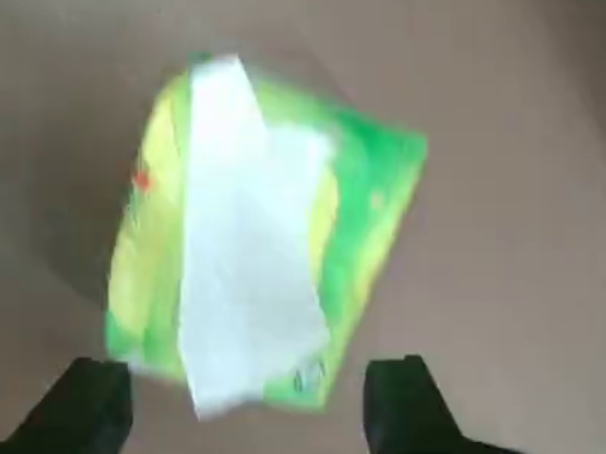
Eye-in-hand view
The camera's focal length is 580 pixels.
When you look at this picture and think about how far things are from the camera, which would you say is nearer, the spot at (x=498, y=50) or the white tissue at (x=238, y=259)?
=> The white tissue at (x=238, y=259) is closest.
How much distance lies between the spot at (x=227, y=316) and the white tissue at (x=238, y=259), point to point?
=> Close to 2.3 centimeters.
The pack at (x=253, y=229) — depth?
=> Roughly 22.7 centimeters from the viewpoint.
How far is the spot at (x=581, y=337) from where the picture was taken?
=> I'd say 38.2 centimeters.
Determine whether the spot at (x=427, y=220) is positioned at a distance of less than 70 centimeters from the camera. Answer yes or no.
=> Yes
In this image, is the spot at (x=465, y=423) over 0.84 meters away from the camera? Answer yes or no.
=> No
